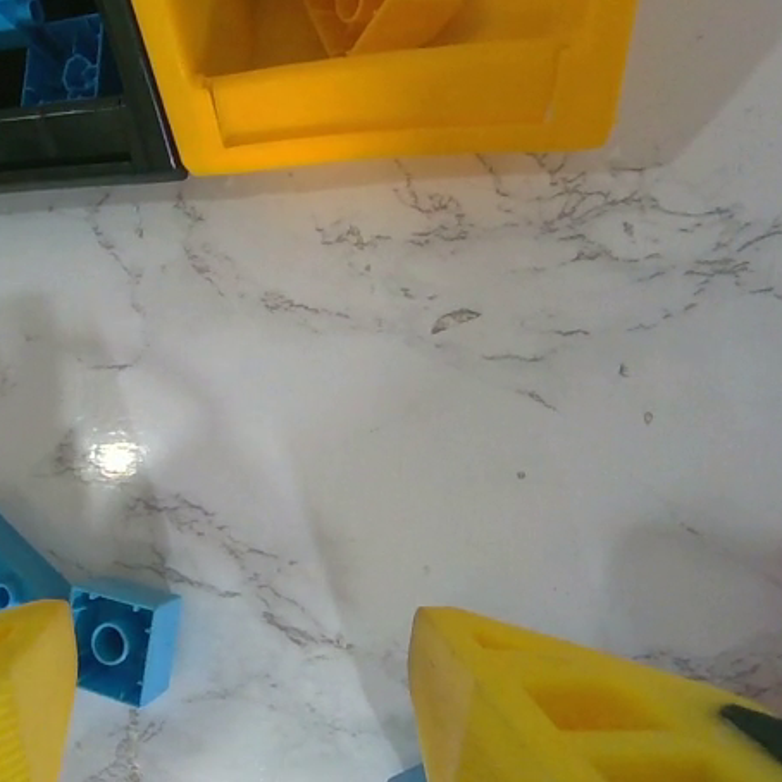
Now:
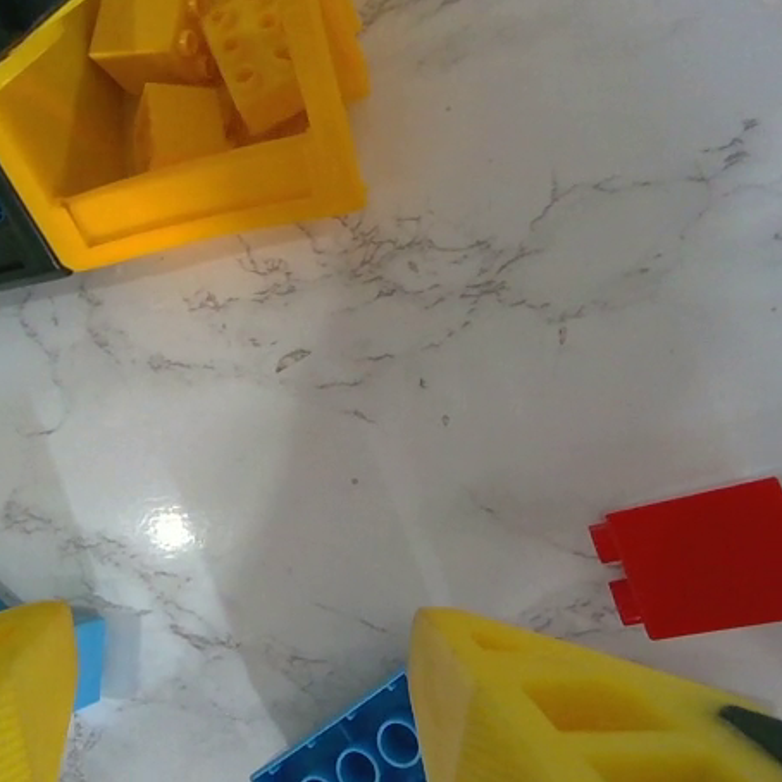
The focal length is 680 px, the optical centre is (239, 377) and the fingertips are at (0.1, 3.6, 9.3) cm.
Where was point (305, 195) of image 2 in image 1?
[534, 120]
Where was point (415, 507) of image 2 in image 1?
[597, 514]
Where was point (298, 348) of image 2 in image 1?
[464, 308]
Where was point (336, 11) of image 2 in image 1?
out of view
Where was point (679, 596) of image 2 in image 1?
out of view
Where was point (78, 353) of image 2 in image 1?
[168, 277]
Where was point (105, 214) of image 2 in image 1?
[259, 106]
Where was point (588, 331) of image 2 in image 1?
out of view
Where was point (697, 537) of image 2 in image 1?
out of view
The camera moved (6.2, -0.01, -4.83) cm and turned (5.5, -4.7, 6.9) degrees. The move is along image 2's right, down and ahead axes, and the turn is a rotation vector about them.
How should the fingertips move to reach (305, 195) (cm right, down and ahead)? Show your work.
Match in image 1: (534, 120)
Lens distortion: small
Without the rotation = (534, 120) rotated by (-5.5, 4.7, -6.9) degrees = (561, 147)
Disparity in x = 561 - 305 = 256 px
Pixels from centre = 561 - 239 = 322 px
Depth = (focal length × move right - pixels from centre × move ahead) / disparity = (680 × 6.2 - 322 × (-4.83)) / 256 = (4216 - (-1555.26)) / 256 = 5771.26 / 256 = 22.5 cm
Right of the camera = (x - centre x) × depth / focal length = (305 - 239) × 22.5 / 680 = 2.2 cm
Down from the camera = (y - centre y) × depth / focal length = (195 - 377) × 22.5 / 680 = -6.0 cm
From the fingertips = (right, down, depth) - fingertips = (2.2, -6.0, 22.5) - (0.1, 3.6, 9.3) = (2.1, -9.6, 13.2) cm
Would the fingertips close on that exact spot? no
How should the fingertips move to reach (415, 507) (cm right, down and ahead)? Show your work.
Match in image 1: (597, 514)
Lens distortion: small
Without the rotation = (597, 514) rotated by (-5.5, 4.7, -6.9) degrees = (700, 541)
Disparity in x = 700 - 415 = 285 px
Pixels from centre = 700 - 239 = 461 px
Depth = (focal length × move right - pixels from centre × move ahead) / disparity = (680 × 6.2 - 461 × (-4.83)) / 285 = (4216 - (-2226.63)) / 285 = 6442.63 / 285 = 22.6 cm
Right of the camera = (x - centre x) × depth / focal length = (415 - 239) × 22.6 / 680 = 5.8 cm
Down from the camera = (y - centre y) × depth / focal length = (507 - 377) × 22.6 / 680 = 4.3 cm
From the fingertips = (right, down, depth) - fingertips = (5.8, 4.3, 22.6) - (0.1, 3.6, 9.3) = (5.7, 0.7, 13.3) cm
Would the fingertips close on that exact spot? no
